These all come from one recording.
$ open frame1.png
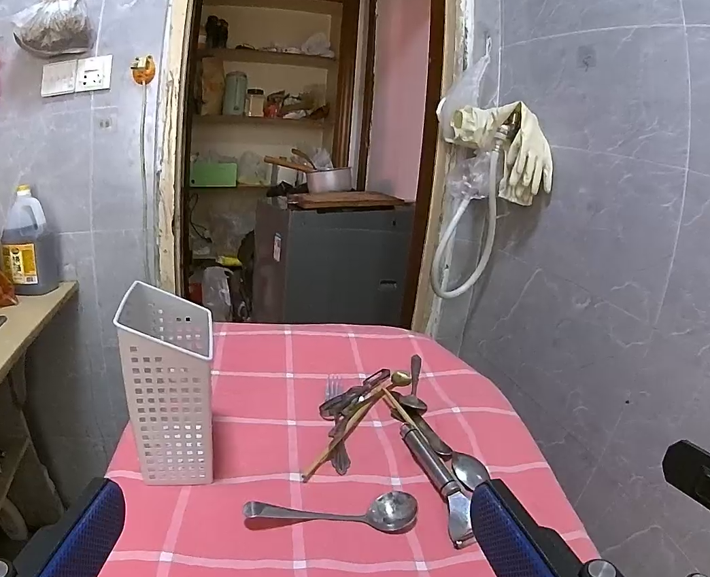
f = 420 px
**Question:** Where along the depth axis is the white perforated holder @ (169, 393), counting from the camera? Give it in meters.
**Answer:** About 0.306 metres

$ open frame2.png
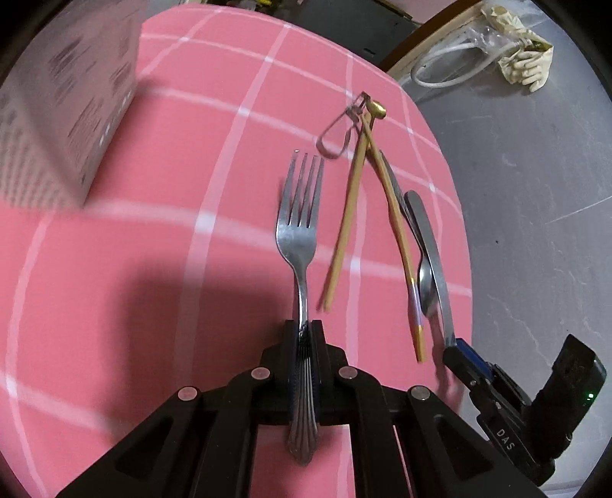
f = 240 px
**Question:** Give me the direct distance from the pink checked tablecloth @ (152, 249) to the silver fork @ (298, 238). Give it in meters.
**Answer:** About 0.081 metres

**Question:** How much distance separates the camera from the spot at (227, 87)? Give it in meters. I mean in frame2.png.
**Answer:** About 0.147 metres

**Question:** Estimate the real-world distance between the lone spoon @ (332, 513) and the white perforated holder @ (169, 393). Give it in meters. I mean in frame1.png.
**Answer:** About 0.178 metres

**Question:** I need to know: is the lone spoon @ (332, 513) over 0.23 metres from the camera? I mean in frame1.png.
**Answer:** Yes

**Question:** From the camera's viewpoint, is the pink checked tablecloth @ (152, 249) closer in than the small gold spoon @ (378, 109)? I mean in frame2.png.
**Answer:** Yes

